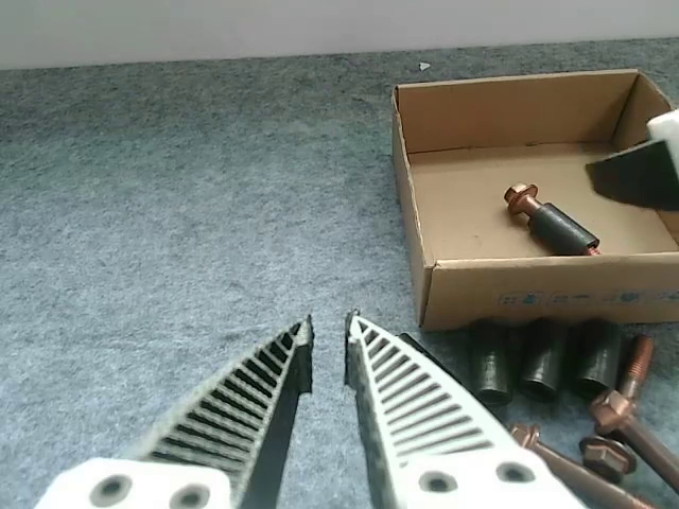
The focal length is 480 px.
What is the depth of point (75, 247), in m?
0.296
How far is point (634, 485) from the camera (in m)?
0.191
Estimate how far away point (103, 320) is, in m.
0.258
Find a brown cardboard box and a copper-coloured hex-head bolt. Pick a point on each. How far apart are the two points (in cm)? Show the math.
Brown cardboard box: pixel (472, 138), depth ≈ 32.7 cm
Copper-coloured hex-head bolt: pixel (607, 456), depth ≈ 18.5 cm
Offset across the image ≈ 15.7 cm
Depth offset = 32.7 − 18.5 = 14.2 cm
Straight-line distance = √(offset across the image² + depth offset²) = √(15.7² + 14.2²) = 21.2 cm
